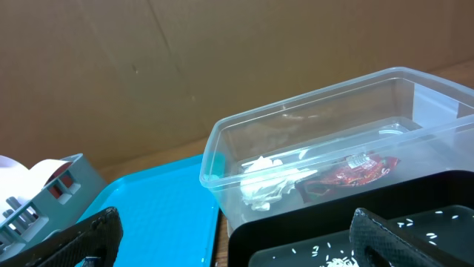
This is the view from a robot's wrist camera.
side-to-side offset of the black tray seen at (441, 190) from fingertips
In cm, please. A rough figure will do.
right by 22
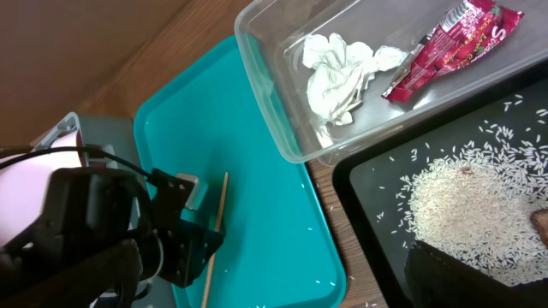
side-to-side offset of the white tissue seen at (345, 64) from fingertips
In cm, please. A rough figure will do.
right by 9
